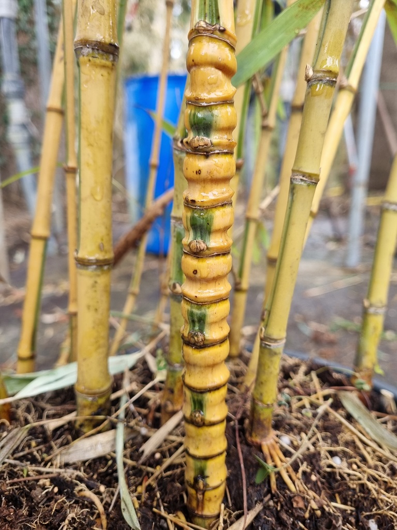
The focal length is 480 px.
Prompt: I'd like to know the width of the gray metal pole near (365, 142). Answer in metres. Answer in JSON.
Response: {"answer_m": 0.05}

Prompt: how long is the thing, the blue plastic barrel near (141, 149)
Answer in metres. Answer in JSON.
Response: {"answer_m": 0.77}

Prompt: What's the camera depth reading for the gray metal pole near (365, 142), in metres? Answer in JSON.
Response: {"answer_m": 1.93}

Prompt: distance camera the blue plastic barrel near (141, 149)
Answer in metres. Answer in JSON.
Response: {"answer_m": 2.15}

